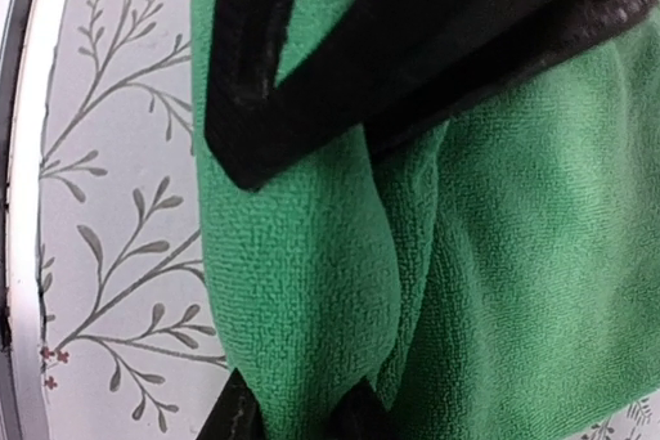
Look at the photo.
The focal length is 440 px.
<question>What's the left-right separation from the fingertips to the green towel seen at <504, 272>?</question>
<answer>Right: 58 mm.</answer>
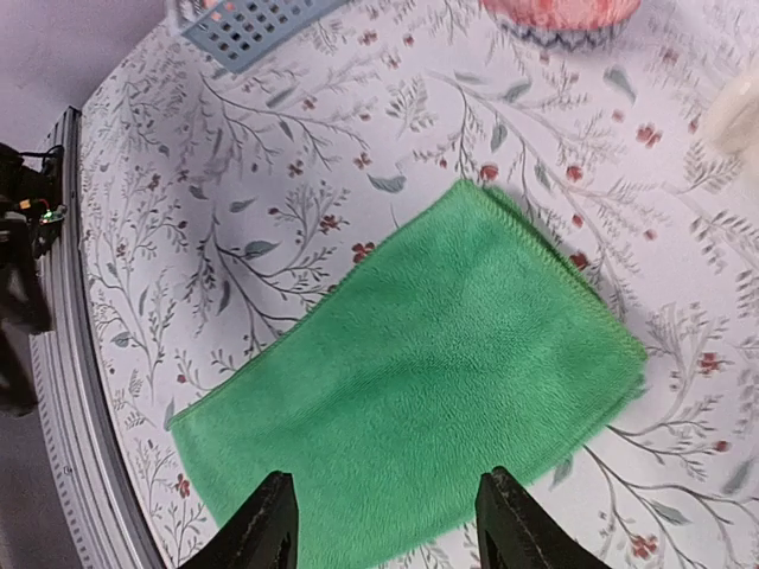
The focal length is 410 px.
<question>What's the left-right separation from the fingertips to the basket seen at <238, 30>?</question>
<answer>Left: 131 mm.</answer>
